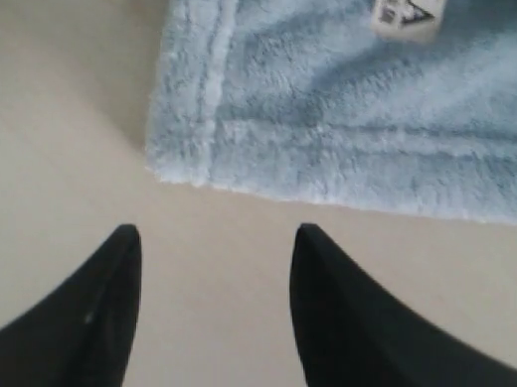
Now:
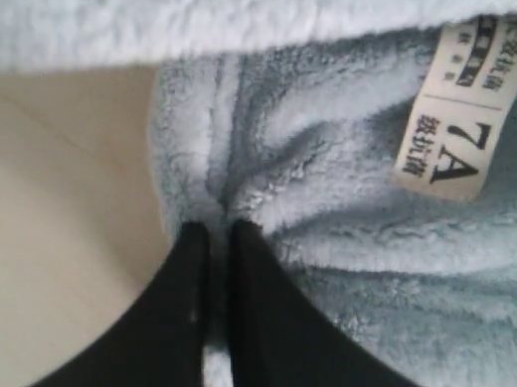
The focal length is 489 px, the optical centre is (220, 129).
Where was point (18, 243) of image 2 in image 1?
[84, 102]
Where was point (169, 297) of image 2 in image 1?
on the gripper
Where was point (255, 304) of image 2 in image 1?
on the gripper
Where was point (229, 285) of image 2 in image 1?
on the gripper
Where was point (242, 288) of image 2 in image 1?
on the gripper
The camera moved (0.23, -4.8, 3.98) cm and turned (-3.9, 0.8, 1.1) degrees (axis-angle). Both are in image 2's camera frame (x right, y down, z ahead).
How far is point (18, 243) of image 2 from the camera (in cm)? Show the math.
In image 1: (84, 102)
Lens distortion: small
With the camera's turn undone = (84, 102) rotated by (3.9, -0.8, -1.1) degrees = (75, 71)
Disparity in y = 71 − 243 = -172 px
Pixels from centre = 71 − 129 = -58 px
Depth = (focal length × move down − pixels from centre × move ahead) ÷ disparity = (489 × (-4.8) − (-58) × 3.98) ÷ (-172) = (-2347.2 − (-230.84)) ÷ (-172) = -2116.36 ÷ (-172) = 12.3 cm
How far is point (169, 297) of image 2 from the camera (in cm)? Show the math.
In image 1: it moves with the camera, so can't triangulate
Depth by eye ≈ 8.3 cm
